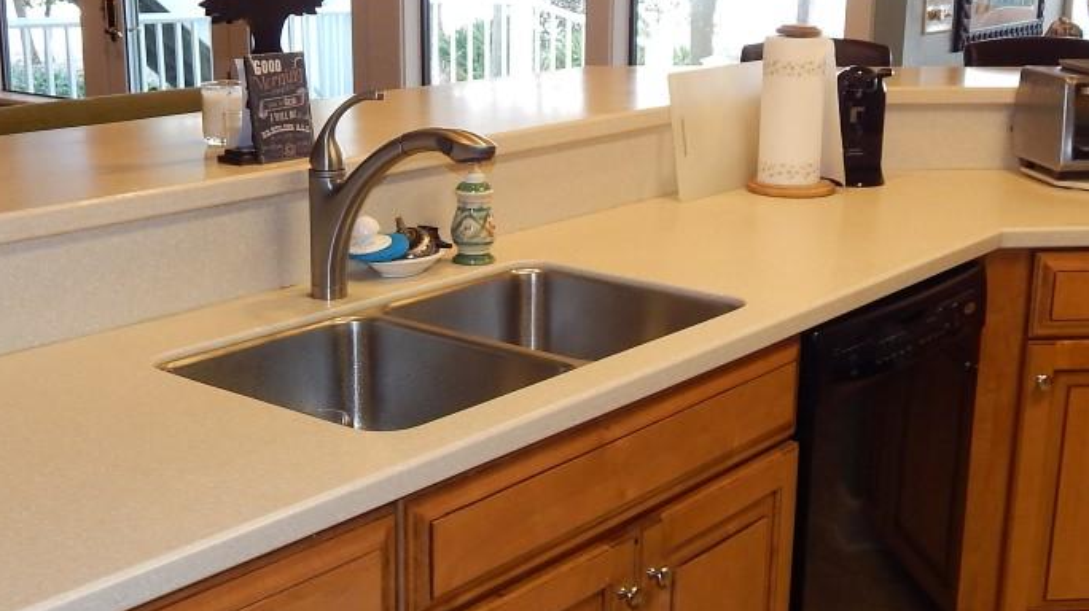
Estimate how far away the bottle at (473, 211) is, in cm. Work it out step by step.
Edges: (473, 168), (472, 266)
Real size ≈ 15.3 cm
Apparent size = √((473 − 472)² + (266 − 168)²) = 98 px
Focal length ≈ 1520 px
Depth = focal length × real size ÷ apparent size = 1520 × 15.3 ÷ 98 = 237.3 cm
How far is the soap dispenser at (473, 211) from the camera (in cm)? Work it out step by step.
Edges: (473, 169), (473, 265)
Real size ≈ 15.1 cm
Apparent size = 265 − 169 = 96 px
Depth = focal length × real size ÷ apparent size = 1520 × 15.1 ÷ 96 = 239.1 cm
